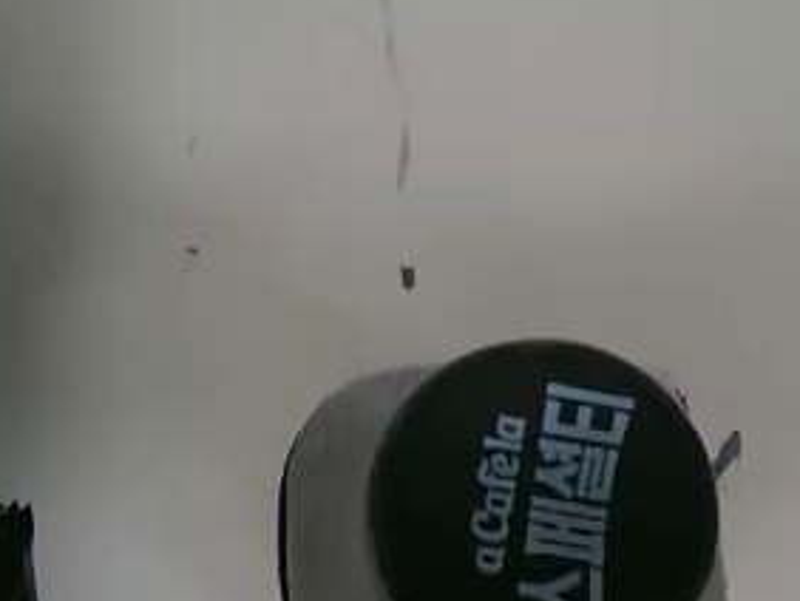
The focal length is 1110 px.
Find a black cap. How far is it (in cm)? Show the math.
Pixel: (540, 503)
Opposite edges: (370, 514), (716, 514)
Apparent span = 716 - 370 = 346 px
Actual span ~ 3.7 cm
Depth = focal length * actual span / apparent span = 1110 * 3.7 / 346 = 11.9 cm
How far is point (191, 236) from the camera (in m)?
0.302
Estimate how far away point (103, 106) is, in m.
0.309
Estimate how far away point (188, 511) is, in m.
0.282
